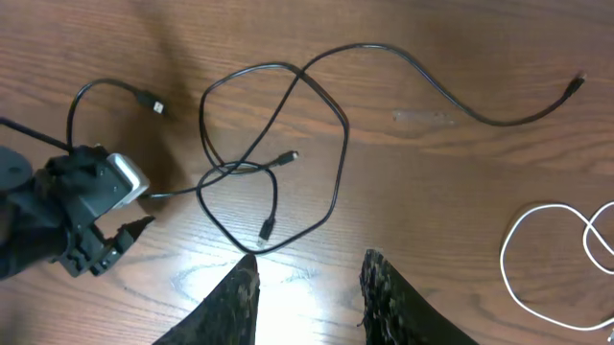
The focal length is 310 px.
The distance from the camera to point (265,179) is 16.7 inches.
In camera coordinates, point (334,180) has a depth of 16.6 inches.
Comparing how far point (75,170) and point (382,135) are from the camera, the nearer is point (75,170).
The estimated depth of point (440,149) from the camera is 16.3 inches.
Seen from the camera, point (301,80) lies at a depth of 16.5 inches.
